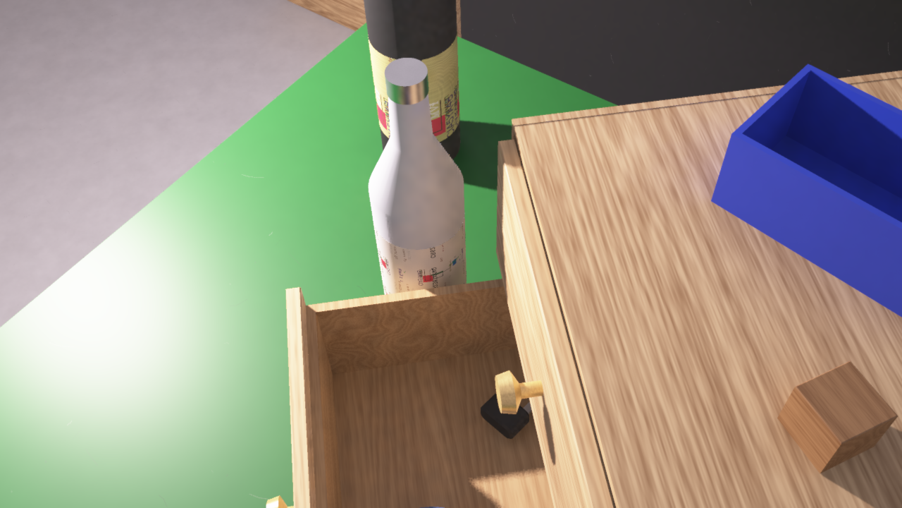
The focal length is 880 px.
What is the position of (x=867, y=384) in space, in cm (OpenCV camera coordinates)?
(20.6, 6.5, 43.5)

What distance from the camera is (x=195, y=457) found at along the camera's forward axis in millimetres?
762

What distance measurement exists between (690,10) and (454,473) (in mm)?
668

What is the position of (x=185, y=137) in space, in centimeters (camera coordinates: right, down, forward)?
(-69.3, -30.5, 229.1)

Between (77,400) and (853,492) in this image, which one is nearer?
(853,492)

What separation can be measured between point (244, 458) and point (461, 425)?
190 millimetres

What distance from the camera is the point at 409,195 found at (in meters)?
0.67

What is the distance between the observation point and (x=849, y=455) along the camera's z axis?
44.2 centimetres

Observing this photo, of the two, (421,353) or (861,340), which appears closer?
(861,340)

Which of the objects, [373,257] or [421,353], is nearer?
[421,353]

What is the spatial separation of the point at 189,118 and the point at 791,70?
1.69 meters

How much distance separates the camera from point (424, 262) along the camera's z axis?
718mm

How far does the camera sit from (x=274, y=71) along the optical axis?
96.11 inches

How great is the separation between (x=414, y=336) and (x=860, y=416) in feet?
1.36

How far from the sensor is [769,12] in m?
1.03

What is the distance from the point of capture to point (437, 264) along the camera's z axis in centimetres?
72.6

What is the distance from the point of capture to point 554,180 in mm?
572
